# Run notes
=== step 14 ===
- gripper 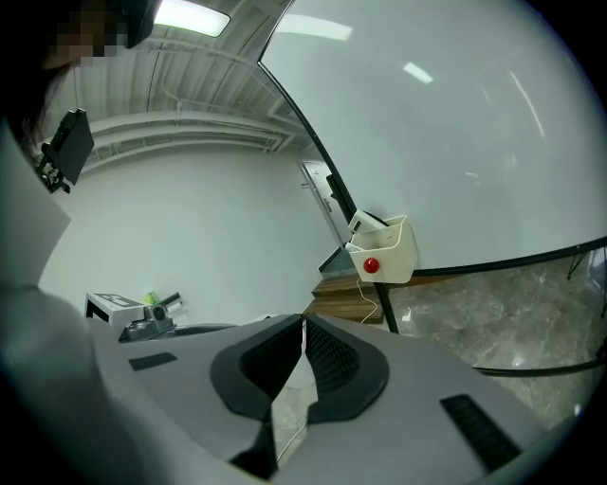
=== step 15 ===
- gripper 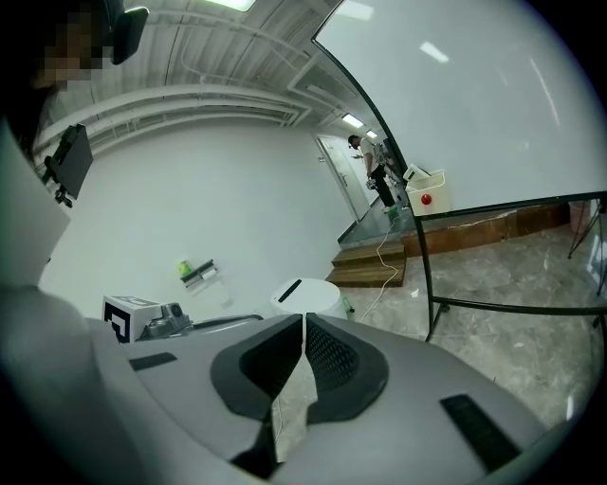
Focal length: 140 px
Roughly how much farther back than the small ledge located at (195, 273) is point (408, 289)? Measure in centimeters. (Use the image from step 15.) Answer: roughly 20 cm
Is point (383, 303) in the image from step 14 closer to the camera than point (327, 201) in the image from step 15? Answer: yes
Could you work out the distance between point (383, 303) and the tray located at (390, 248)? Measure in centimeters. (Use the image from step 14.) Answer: roughly 29 cm
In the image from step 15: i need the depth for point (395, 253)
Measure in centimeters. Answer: roughly 145 cm
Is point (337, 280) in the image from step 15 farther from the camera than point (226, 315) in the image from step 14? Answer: yes
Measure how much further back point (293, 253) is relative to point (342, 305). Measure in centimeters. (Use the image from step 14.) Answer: roughly 45 cm
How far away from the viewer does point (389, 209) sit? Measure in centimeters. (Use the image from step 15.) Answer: roughly 257 cm
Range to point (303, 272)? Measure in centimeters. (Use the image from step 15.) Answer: roughly 171 cm
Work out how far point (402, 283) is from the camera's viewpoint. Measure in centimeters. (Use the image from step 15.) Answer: roughly 122 cm
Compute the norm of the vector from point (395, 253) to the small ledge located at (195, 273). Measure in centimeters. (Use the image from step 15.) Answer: roughly 193 cm
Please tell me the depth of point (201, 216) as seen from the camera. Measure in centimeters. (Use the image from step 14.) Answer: roughly 123 cm
